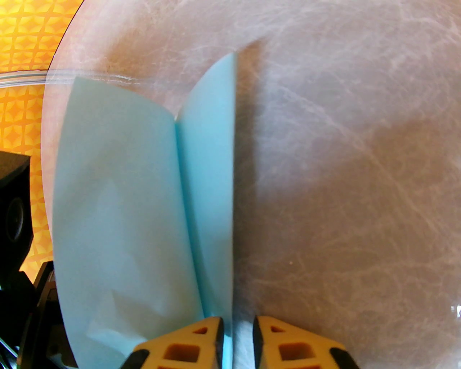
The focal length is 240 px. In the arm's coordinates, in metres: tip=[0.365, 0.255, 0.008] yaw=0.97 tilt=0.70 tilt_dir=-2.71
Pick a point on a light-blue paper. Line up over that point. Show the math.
Light-blue paper: pixel (141, 272)
Where the gripper would land: (245, 312)
Error right in the image ~ -0.023 m
Error up in the image ~ 0.024 m
Image right, in the arm's axes = (cos(yaw), sin(yaw)) = (cos(0.97), sin(0.97)) = (0.565, 0.825)
Image up, in the arm's axes = (-sin(yaw), cos(yaw)) = (-0.825, 0.565)
Move = error right * image right + error up * image up = -0.023 * (0.565, 0.825) + 0.024 * (-0.825, 0.565) = (-0.033, -0.005) m
Target = tip + move = (0.365, 0.255) + (-0.033, -0.005) = (0.332, 0.250) m
Distance to move = sqrt((-0.033)**2 + (-0.005)**2) = 0.033 m
Already lined up (within 0.02 m)? 0.033 >= 0.02, so no
